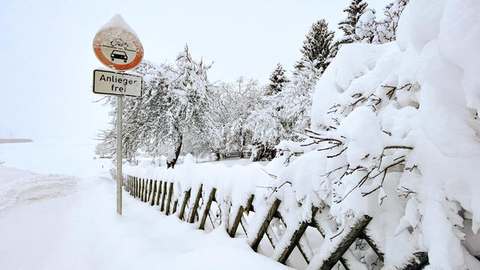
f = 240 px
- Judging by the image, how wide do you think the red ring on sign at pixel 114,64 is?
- 61 cm
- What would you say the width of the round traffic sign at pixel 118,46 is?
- 62 cm
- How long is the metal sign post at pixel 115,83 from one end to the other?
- 243 cm
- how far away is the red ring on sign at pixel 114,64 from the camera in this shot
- 291 cm
